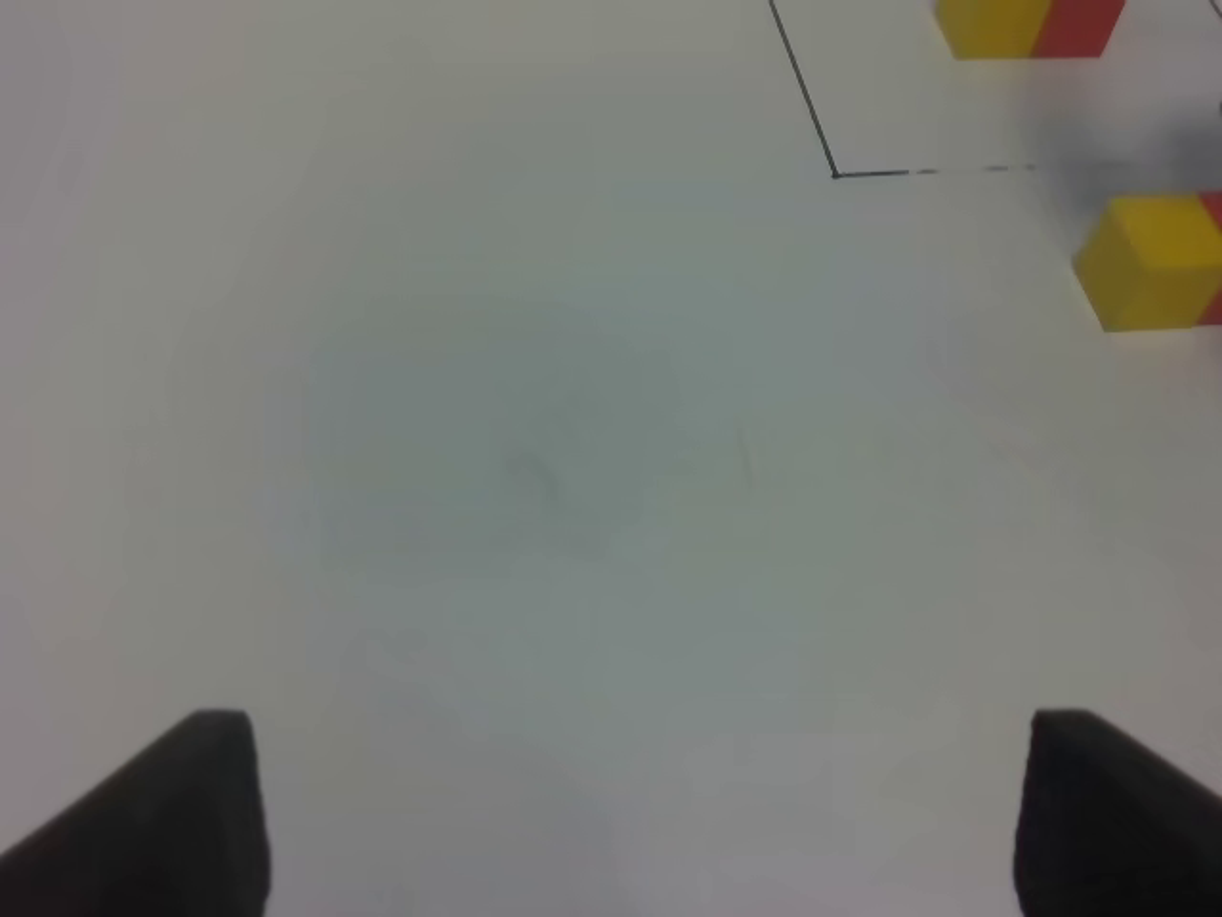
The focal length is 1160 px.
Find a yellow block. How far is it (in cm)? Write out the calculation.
Pixel: (1146, 258)
Edges: (1145, 195), (1150, 329)
Span in pixels = √((1150 - 1145)² + (329 - 195)²) = 134 px
True span ≈ 5.4 cm
Depth = focal length × true span / span in pixels = 1160 × 5.4 / 134 = 46.7 cm
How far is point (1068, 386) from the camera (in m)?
0.47
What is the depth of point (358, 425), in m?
0.45
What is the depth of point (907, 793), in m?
0.37
